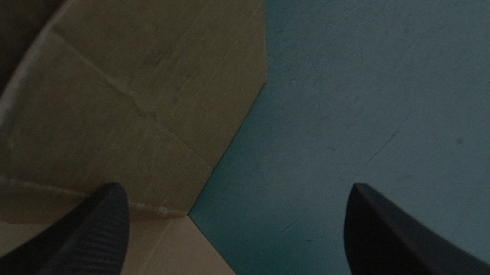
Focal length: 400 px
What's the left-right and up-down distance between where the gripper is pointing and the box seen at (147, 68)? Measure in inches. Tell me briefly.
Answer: Move the gripper 1.0 in to the left and 1.7 in up.
